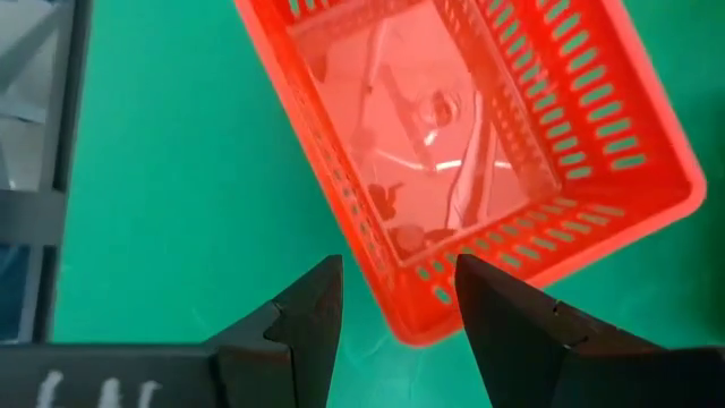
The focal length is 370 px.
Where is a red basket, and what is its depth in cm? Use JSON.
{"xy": [494, 142], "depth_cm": 16.9}
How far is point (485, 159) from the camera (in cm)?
16.9
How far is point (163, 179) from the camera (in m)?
0.168
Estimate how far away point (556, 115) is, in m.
0.158
